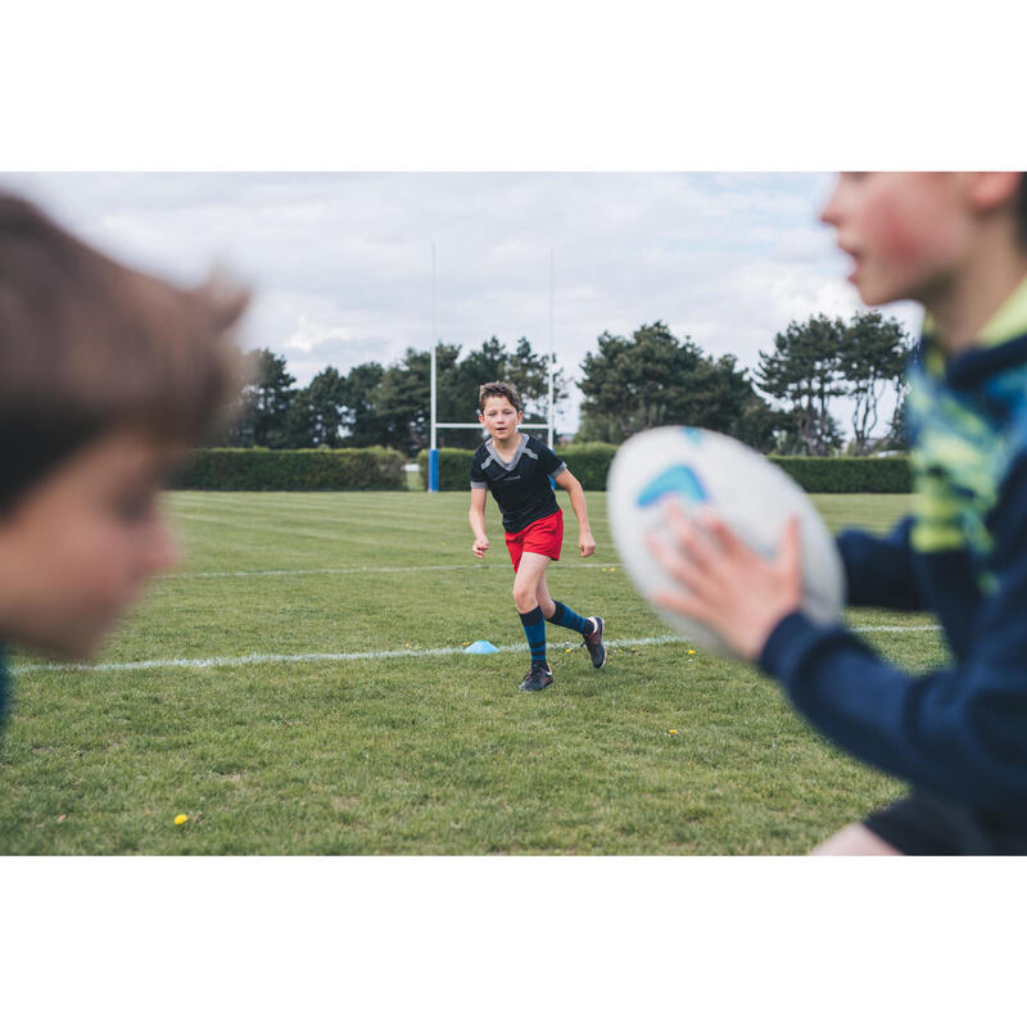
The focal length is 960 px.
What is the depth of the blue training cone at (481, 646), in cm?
637.1
